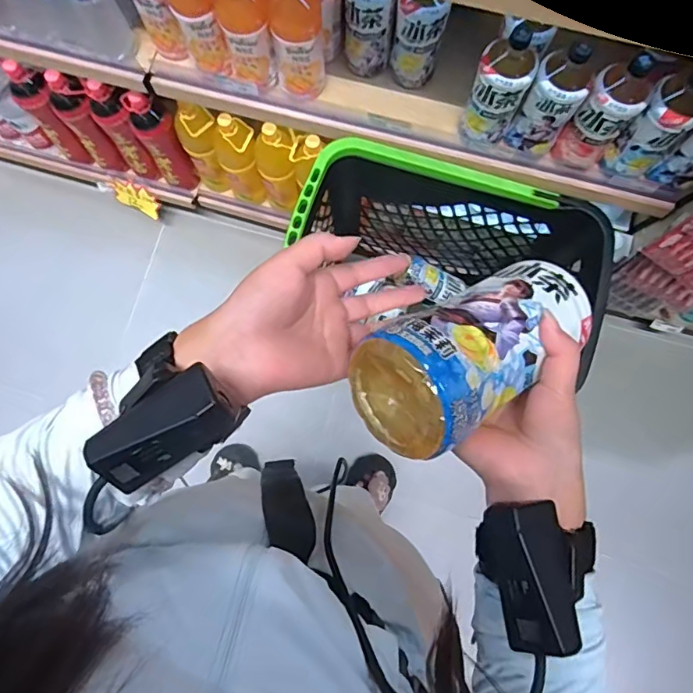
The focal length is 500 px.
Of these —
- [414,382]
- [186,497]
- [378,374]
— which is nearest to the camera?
[414,382]

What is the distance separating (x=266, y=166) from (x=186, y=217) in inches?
15.30

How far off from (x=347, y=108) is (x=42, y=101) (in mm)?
711

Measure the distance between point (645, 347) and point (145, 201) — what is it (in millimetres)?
1704

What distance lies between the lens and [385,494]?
4.061ft

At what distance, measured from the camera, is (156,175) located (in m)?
1.32

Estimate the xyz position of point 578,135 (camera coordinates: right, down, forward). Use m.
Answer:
(0.389, -0.354, 0.838)

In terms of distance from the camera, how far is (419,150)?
937mm

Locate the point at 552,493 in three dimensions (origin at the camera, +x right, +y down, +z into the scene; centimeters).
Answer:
(12.2, 8.7, 29.6)

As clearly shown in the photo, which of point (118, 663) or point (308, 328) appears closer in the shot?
point (118, 663)

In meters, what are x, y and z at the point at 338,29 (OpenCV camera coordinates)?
(-0.015, -0.567, 0.894)

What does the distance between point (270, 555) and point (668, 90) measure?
33.76 inches

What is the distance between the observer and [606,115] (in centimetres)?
76.1

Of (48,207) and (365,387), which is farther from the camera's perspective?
(48,207)

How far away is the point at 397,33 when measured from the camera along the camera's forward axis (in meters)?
0.85

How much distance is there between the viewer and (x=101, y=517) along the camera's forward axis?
271 mm

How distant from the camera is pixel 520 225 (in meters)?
1.03

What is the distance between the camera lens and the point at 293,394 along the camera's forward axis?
4.712 ft

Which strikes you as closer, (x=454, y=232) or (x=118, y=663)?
(x=118, y=663)

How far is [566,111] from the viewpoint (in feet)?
2.59

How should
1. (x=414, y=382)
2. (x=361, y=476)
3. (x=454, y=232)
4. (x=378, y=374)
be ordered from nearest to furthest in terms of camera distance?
1. (x=414, y=382)
2. (x=378, y=374)
3. (x=454, y=232)
4. (x=361, y=476)

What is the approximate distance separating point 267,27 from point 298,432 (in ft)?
3.24

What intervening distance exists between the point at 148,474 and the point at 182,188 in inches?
48.95
